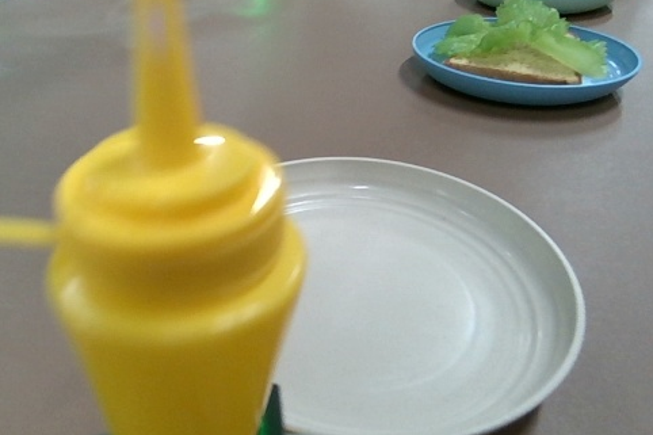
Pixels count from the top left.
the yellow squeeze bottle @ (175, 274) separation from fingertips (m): 0.10
